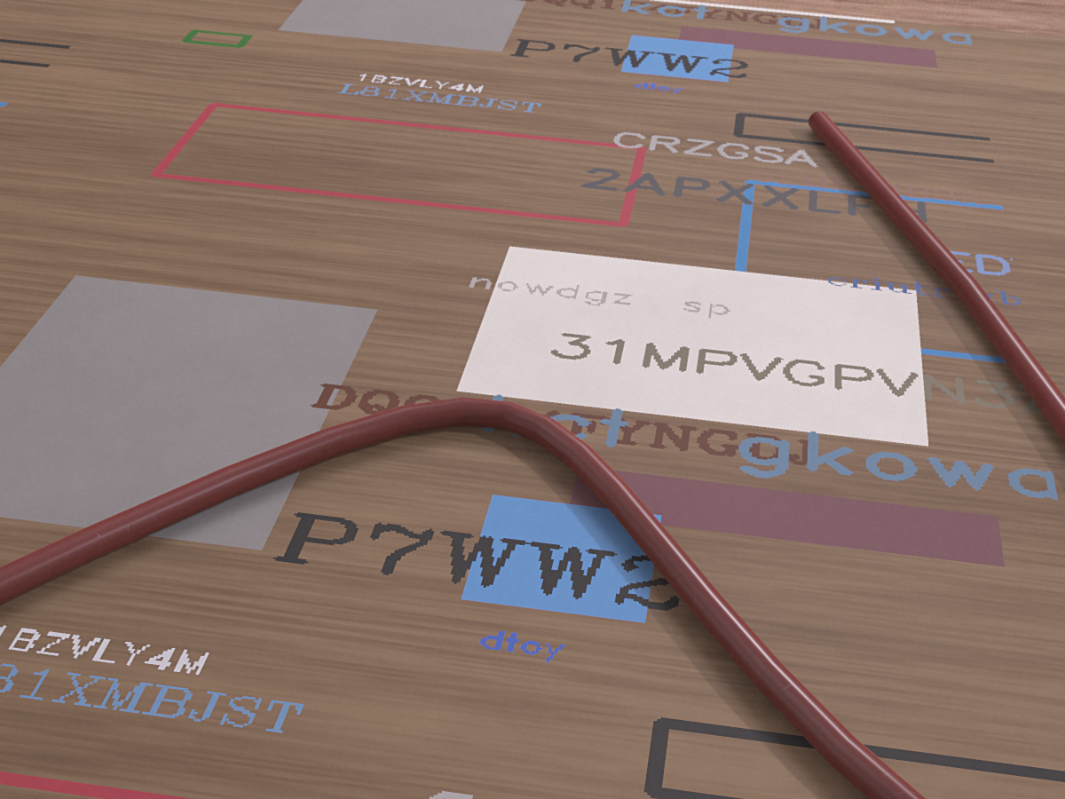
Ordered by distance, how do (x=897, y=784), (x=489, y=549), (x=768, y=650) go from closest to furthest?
1. (x=897, y=784)
2. (x=768, y=650)
3. (x=489, y=549)

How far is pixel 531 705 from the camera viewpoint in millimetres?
340

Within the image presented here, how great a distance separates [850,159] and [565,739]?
0.28 metres

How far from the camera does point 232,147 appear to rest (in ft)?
1.84

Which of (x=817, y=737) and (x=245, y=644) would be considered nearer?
(x=817, y=737)

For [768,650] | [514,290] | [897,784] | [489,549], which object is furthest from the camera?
[514,290]

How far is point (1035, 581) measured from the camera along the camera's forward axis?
38.2cm

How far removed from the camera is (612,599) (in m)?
0.37

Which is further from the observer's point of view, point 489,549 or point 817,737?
point 489,549

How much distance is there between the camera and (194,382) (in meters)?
0.44

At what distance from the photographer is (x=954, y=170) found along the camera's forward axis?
1.881ft

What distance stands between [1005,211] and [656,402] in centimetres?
16.6

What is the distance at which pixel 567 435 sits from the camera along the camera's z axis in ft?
1.35

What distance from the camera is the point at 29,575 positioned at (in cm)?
35.9

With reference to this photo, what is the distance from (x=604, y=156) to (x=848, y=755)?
0.28 m

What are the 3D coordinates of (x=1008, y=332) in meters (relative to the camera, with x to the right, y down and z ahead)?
(0.121, -0.017, 0.465)

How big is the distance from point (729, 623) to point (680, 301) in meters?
0.15

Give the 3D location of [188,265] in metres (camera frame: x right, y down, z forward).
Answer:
(-0.092, -0.036, 0.490)

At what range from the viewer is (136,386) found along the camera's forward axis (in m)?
0.43

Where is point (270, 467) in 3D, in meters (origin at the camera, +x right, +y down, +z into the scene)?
(-0.057, 0.015, 0.396)

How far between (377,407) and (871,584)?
124 mm
